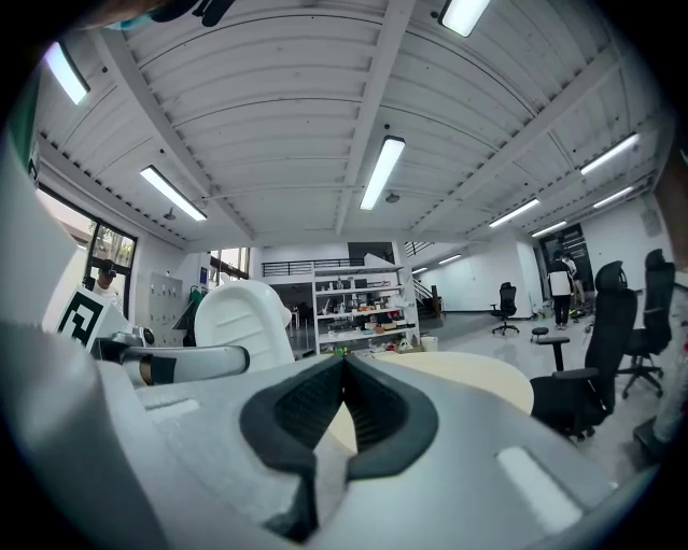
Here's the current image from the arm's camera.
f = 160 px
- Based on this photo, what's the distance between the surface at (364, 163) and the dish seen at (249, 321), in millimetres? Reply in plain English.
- A straight line from the surface at (364, 163) to the dish seen at (249, 321) would be 2271 millimetres long.
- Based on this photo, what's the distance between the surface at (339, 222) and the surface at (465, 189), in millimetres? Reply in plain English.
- A straight line from the surface at (339, 222) to the surface at (465, 189) would be 2282 millimetres long.
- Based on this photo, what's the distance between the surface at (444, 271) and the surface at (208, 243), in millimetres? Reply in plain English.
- A straight line from the surface at (444, 271) to the surface at (208, 243) would be 7533 millimetres long.
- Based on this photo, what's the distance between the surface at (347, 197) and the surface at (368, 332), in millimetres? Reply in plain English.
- A straight line from the surface at (347, 197) to the surface at (368, 332) would be 2332 millimetres long.
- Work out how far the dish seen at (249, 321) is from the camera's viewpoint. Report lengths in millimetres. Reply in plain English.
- The range from the camera to the dish seen at (249, 321) is 129 millimetres.
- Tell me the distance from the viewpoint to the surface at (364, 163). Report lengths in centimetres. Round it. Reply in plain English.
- Measured from the camera, the surface at (364, 163) is 182 centimetres away.
